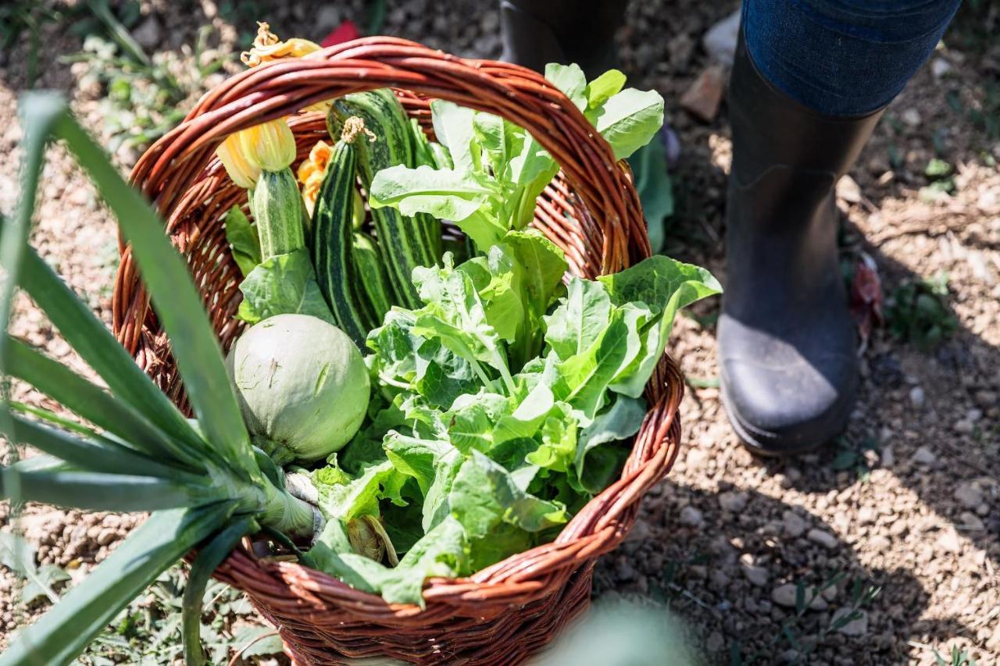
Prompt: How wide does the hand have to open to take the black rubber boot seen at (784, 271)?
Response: About 3.6 in, judging by the image.

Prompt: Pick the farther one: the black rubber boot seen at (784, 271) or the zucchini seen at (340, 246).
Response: The more distant is the black rubber boot.

